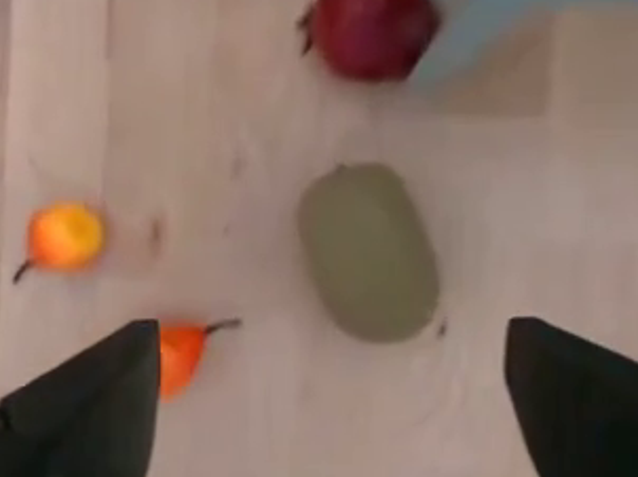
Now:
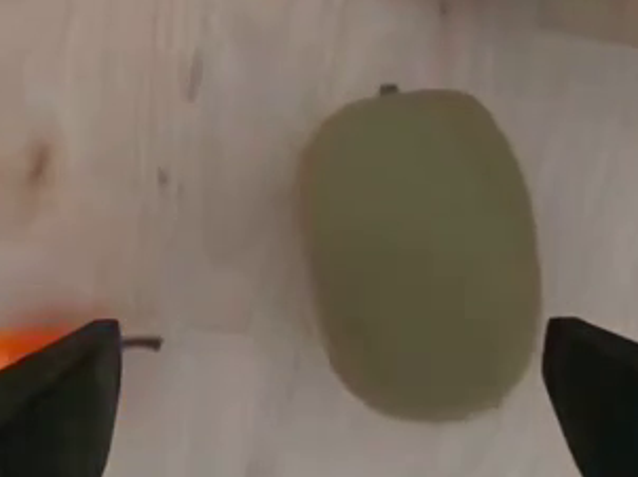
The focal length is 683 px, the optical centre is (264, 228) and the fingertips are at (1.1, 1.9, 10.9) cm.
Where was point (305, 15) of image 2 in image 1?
[295, 128]
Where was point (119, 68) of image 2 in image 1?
[193, 172]
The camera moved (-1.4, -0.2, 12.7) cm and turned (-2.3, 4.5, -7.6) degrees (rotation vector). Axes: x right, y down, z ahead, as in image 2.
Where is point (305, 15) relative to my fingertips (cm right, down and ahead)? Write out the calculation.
In image 1: (295, 128)
Lens distortion: small
With the camera's turn undone = (295, 128) rotated by (2.3, -4.5, 7.6) degrees = (256, 101)
Parallax in y = 101 − 15 = 86 px
Pixels from centre = 101 − 228 = -127 px
Depth = (focal length × move down − pixels from centre × move ahead) / parallax = (683 × (-0.2) − (-127) × 12.7) / 86 = (-136.6 − (-1612.9)) / 86 = 1476.3 / 86 = 17.2 cm
Right of the camera = (x − centre x) × depth / focal length = (305 − 264) × 17.2 / 683 = 1.0 cm
Down from the camera = (y − centre y) × depth / focal length = (15 − 228) × 17.2 / 683 = -5.4 cm
Offset = (right, down, depth) − fingertips = (1.0, -5.4, 17.2) − (1.1, 1.9, 10.9) = (-0.1, -7.3, 6.3) cm
Would the fingertips close on that exact spot? no
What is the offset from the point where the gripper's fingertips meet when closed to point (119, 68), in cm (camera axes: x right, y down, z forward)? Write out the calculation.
In image 1: (193, 172)
Lens distortion: small
With the camera's turn undone = (193, 172) rotated by (2.3, -4.5, 7.6) degrees = (148, 131)
Parallax in y = 131 − 68 = 63 px
Pixels from centre = 131 − 228 = -97 px
Depth = (focal length × move down − pixels from centre × move ahead) / parallax = (683 × (-0.2) − (-97) × 12.7) / 63 = (-136.6 − (-1231.9)) / 63 = 1095.3 / 63 = 17.4 cm
Right of the camera = (x − centre x) × depth / focal length = (119 − 264) × 17.4 / 683 = -3.7 cm
Down from the camera = (y − centre y) × depth / focal length = (68 − 228) × 17.4 / 683 = -4.1 cm
Offset = (right, down, depth) − fingertips = (-3.7, -4.1, 17.4) − (1.1, 1.9, 10.9) = (-4.8, -6.0, 6.5) cm
Would the fingertips close on that exact spot? no
